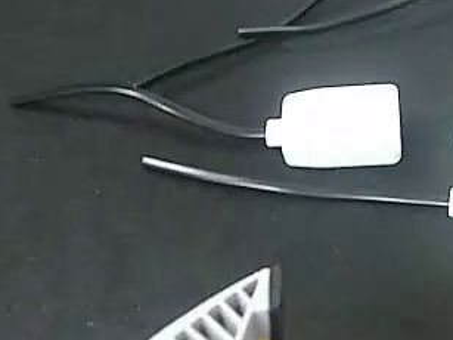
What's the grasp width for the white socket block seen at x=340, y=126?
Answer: It's about 3.2 centimetres across.
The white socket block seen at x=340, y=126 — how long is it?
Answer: I'd guess 5.5 centimetres.
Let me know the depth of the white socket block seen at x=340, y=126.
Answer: Depth: 26.5 centimetres.
